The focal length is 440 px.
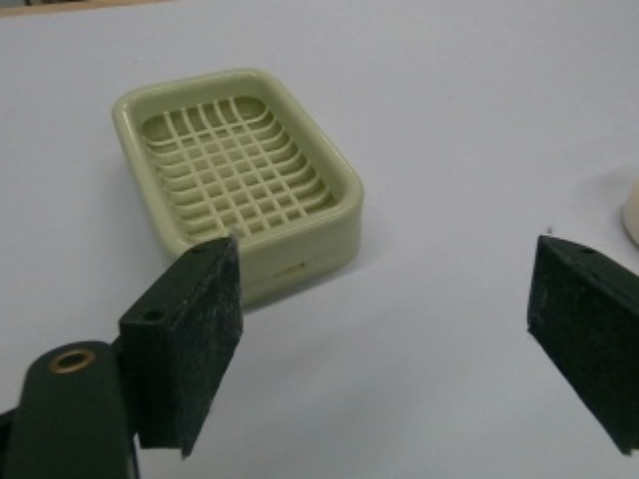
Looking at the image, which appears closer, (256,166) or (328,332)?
(328,332)

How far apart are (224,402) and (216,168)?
106 millimetres

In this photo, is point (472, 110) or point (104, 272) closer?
point (104, 272)

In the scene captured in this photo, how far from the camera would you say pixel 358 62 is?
1.021 ft

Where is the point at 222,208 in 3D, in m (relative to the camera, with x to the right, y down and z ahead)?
(-0.043, -0.014, 0.198)

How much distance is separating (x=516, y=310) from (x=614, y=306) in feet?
0.387

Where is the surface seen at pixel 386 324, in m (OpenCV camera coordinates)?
(0.028, 0.035, 0.177)

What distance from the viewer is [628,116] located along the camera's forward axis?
0.937 ft

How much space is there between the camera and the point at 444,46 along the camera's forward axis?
33.5 cm

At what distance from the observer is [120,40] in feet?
1.030

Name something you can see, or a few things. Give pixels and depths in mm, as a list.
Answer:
- soap dish [234, 180]: 204 mm

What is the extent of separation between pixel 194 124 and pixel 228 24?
147 millimetres

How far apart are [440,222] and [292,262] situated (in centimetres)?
8.4

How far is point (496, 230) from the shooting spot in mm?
213

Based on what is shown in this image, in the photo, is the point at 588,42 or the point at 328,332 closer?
the point at 328,332

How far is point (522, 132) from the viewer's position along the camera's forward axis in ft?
0.877

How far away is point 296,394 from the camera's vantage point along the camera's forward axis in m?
0.157

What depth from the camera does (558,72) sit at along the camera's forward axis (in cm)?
31.9
